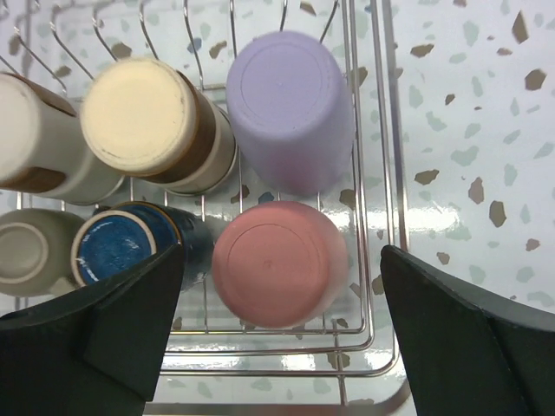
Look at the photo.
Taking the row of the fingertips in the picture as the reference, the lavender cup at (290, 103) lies above it.
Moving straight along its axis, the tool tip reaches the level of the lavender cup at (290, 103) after 5.2 centimetres.
